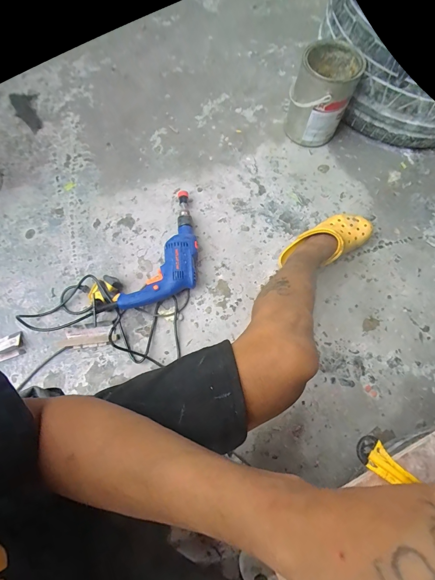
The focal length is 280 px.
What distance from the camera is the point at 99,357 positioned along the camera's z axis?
697 mm

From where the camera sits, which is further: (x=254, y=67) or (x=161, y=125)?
(x=254, y=67)

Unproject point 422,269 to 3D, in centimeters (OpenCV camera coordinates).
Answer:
(57.3, -5.8, 77.9)

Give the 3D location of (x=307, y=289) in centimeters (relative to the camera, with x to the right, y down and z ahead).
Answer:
(14.4, -0.1, 44.3)

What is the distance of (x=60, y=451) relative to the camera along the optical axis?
0.218 metres

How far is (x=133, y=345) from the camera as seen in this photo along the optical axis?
2.318ft

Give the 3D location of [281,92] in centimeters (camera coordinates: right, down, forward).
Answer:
(22.4, -69.7, 98.0)

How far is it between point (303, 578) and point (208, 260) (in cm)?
69.6

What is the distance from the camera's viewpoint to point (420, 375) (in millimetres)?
697

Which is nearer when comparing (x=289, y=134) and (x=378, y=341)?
(x=378, y=341)

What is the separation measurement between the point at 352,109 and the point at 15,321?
45.22 inches

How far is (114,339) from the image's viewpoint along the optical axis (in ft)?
2.256

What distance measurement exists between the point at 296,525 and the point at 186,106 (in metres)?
1.116

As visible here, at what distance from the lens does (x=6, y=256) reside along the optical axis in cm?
75.8

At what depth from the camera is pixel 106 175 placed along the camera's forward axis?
0.866m

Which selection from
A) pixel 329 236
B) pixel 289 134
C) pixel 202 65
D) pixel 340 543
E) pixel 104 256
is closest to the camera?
pixel 340 543

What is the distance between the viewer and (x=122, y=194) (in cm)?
83.3

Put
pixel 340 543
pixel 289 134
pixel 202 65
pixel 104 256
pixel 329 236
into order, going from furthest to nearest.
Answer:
pixel 202 65 → pixel 289 134 → pixel 104 256 → pixel 329 236 → pixel 340 543

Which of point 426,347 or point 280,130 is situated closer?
point 426,347

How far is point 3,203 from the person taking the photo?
78.3 cm

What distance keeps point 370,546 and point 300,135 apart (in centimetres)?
97.8

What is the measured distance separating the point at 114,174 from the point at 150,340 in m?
0.524

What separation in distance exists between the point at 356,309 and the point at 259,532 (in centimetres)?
70.1
